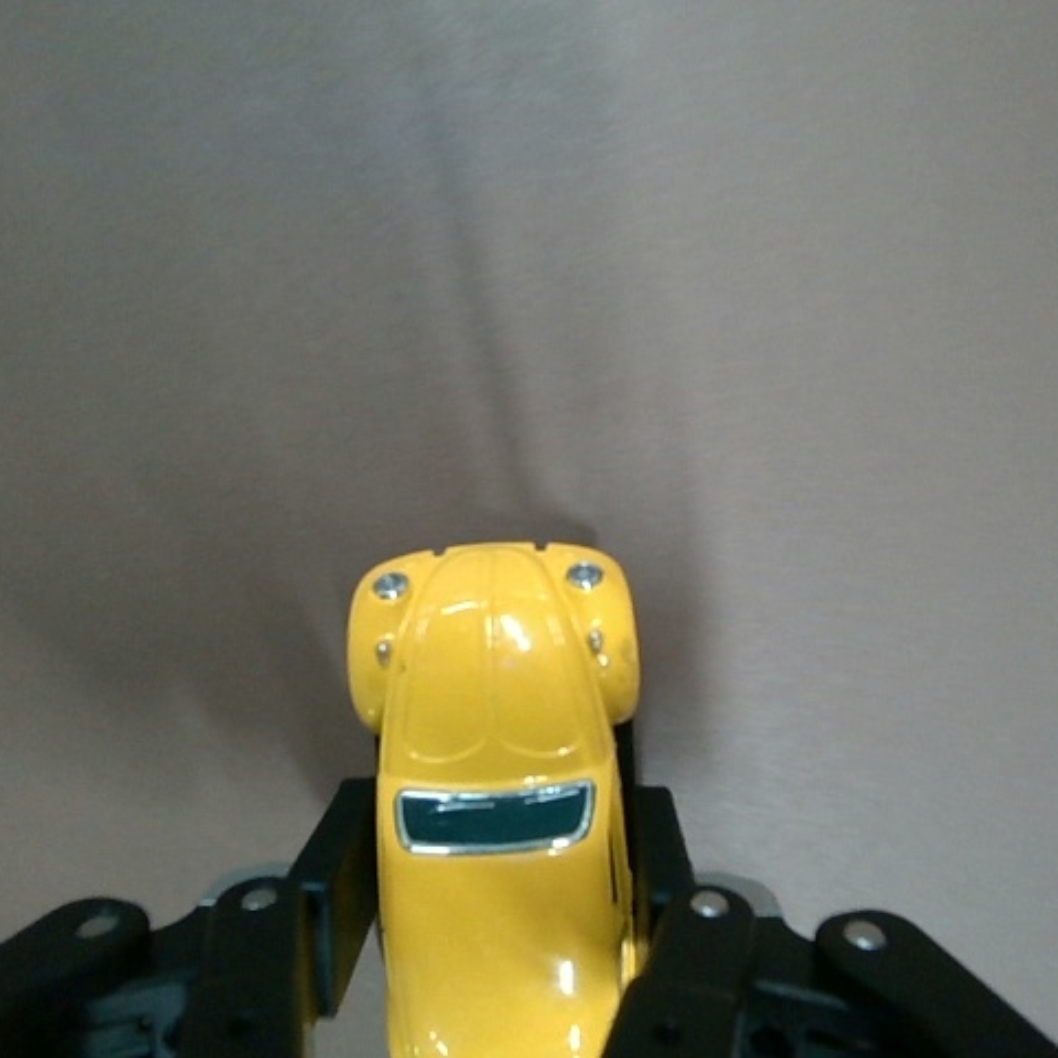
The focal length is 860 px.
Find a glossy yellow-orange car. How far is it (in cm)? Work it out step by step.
Location: (499, 796)
Edges: (378, 800), (620, 800)
Span in pixels = 620 − 378 = 242 px
Actual span ≈ 3.5 cm
Distance from the camera = focal length × actual span ÷ span in pixels = 860 × 3.5 ÷ 242 = 12.4 cm
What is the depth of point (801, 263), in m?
0.147
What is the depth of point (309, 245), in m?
0.143
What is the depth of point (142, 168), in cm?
14.0
